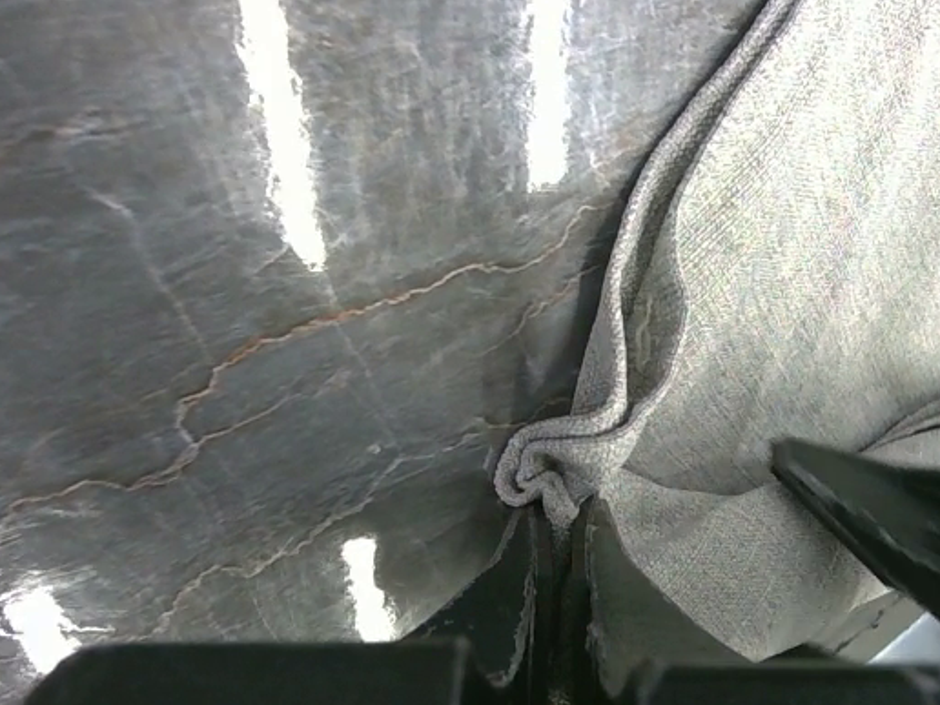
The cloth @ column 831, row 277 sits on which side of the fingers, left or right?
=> Right
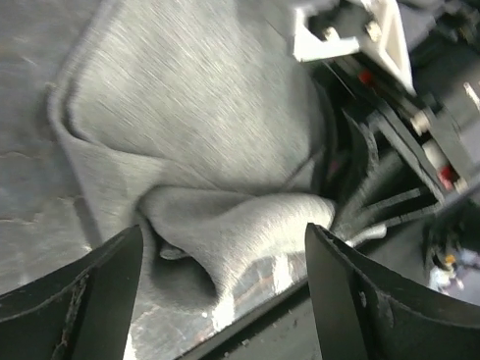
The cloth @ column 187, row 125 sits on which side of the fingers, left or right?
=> Left
